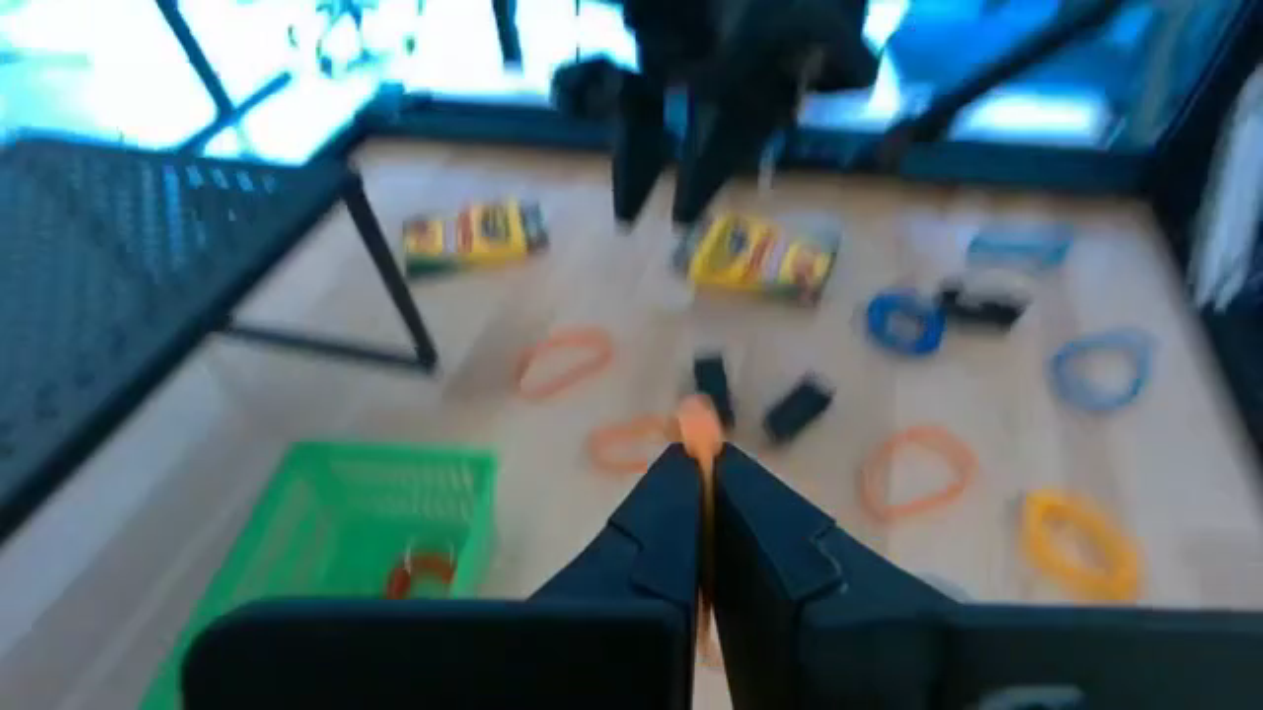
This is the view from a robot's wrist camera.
[request] Looking at the frame, which way is the green basket at (362, 501) from the yellow crayon box at (494, 235), up or down?
[reply] down
[request] What is the depth of the green basket at (362, 501) relative to the yellow crayon box at (494, 235), as seen from the camera: farther or closer?
[reply] closer
